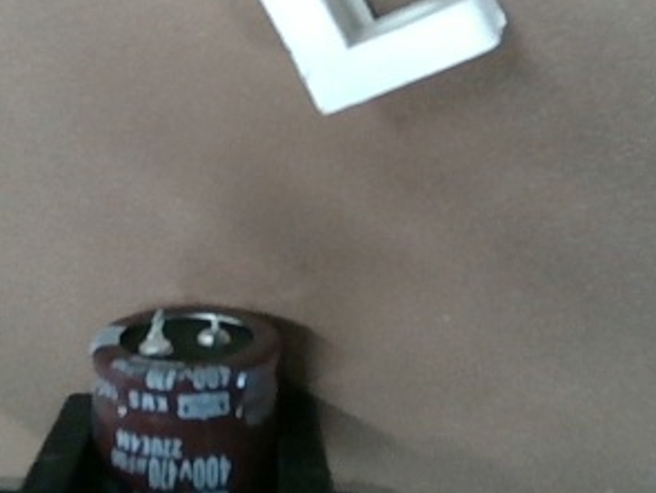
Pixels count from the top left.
(1) Let me know the depth of the spot at pixel (x=359, y=134). Measure in metres. Format: JSON
Solution: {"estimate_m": 0.142}
(2) The capacitor at (x=190, y=463) is how far from the camera? Measure in metres. Format: JSON
Solution: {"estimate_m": 0.132}
(3) How far from the camera would you say the spot at pixel (x=336, y=407) is? Measure in metres. Format: JSON
Solution: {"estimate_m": 0.159}
(4) I want to know how far the spot at pixel (x=376, y=418) is from the camera. Measure in metres. Format: JSON
Solution: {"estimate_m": 0.159}
(5) Along the viewing direction, how far away is the spot at pixel (x=263, y=41)? Measure in metres. Format: JSON
Solution: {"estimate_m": 0.139}
